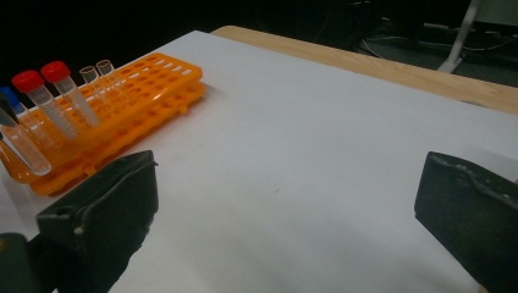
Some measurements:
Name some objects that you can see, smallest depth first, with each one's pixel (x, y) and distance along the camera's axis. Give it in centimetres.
blue-capped test tube: [31, 83], 23.6 cm
red-capped test tube: [56, 72], 24.6 cm
clear glass test tube: [91, 76], 27.8 cm
clear glass test tube: [114, 84], 30.0 cm
orange test tube rack: [155, 88], 35.1 cm

